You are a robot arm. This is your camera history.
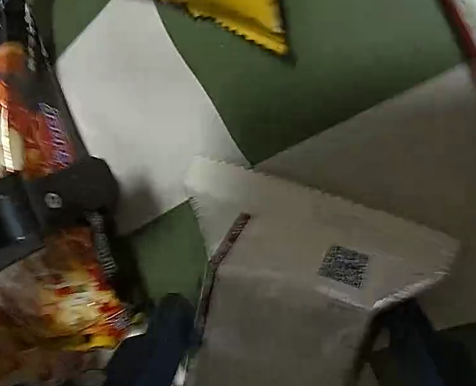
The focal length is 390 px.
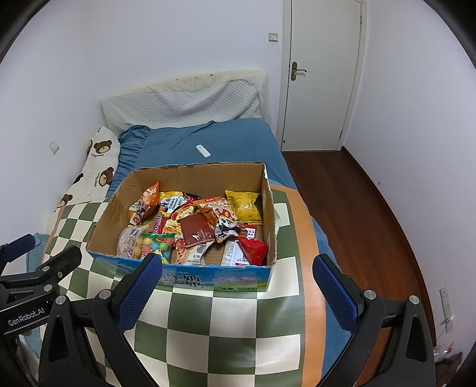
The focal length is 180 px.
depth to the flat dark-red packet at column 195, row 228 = 33.5 cm
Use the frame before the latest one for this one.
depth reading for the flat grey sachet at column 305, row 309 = 9.4 cm
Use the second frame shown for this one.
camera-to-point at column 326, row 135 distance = 177.1 cm
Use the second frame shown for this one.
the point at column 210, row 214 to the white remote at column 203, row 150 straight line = 91.9 cm
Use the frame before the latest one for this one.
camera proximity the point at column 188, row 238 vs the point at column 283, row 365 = The point at column 283, row 365
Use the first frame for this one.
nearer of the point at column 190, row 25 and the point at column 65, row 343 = The point at column 190, row 25
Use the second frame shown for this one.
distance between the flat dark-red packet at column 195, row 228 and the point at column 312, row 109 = 171.9 cm
